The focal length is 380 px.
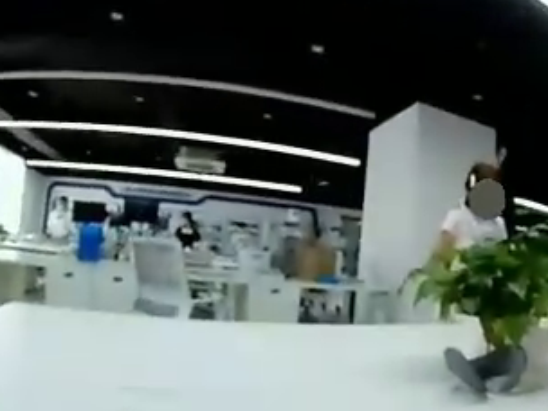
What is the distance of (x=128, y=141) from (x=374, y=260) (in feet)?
12.21

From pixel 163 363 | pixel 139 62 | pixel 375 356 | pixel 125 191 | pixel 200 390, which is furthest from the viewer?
pixel 125 191

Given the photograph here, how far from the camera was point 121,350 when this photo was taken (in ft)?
2.33

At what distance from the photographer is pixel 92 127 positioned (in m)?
4.71

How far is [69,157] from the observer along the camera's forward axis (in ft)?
16.51

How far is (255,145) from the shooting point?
488.6 centimetres

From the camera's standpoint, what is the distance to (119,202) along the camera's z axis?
4978 millimetres

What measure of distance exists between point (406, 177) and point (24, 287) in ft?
11.20

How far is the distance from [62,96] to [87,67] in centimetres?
95.1

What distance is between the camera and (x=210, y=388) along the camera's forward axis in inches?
22.25

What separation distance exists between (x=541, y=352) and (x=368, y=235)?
3209 millimetres

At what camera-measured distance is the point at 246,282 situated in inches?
111.28

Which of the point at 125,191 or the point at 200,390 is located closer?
the point at 200,390

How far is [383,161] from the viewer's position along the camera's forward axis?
144.90 inches

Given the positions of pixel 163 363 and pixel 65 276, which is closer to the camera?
pixel 163 363

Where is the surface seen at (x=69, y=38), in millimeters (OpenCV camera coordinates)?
(-1753, -1402, 2637)

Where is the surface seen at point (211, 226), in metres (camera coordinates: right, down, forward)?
(-0.828, 0.265, 5.016)
